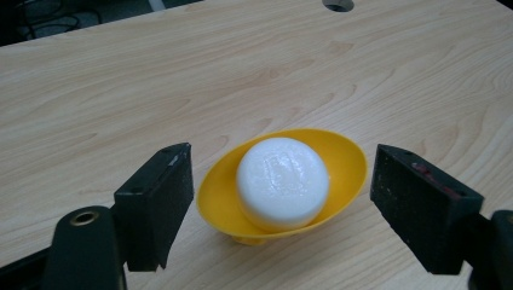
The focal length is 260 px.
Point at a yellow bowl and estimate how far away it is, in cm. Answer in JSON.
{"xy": [339, 151], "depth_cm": 20.8}
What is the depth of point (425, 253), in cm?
7.4
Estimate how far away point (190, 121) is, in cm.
27.3
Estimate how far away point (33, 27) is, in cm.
135.5
